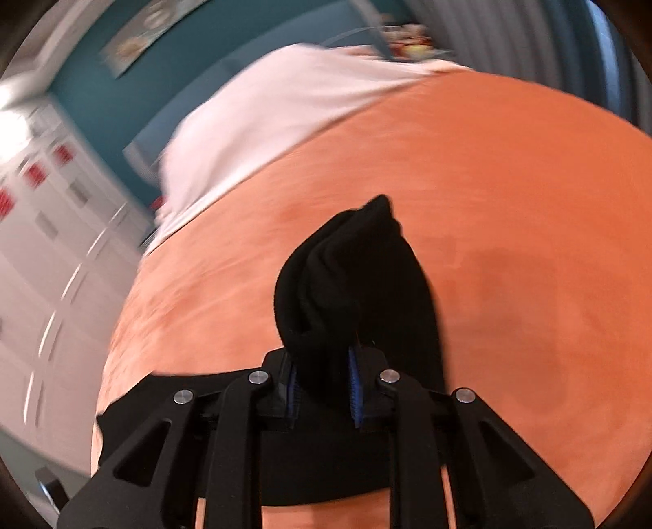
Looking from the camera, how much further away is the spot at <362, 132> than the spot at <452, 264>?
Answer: roughly 38.5 cm
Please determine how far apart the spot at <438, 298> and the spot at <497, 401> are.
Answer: roughly 12.7 cm
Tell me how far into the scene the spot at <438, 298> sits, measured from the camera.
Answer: roughly 24.8 cm
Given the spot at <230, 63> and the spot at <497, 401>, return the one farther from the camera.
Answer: the spot at <230, 63>
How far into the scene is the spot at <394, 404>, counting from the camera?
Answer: roughly 6.6 cm
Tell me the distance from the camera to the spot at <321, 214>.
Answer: roughly 46.0 cm
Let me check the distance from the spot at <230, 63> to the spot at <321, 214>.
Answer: roughly 157.2 cm
